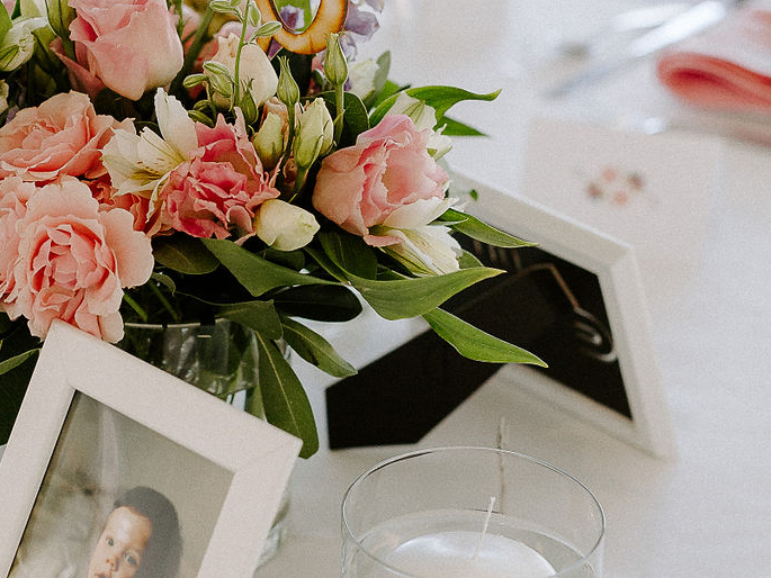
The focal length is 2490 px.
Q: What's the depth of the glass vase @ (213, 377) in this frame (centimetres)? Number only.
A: 98.7
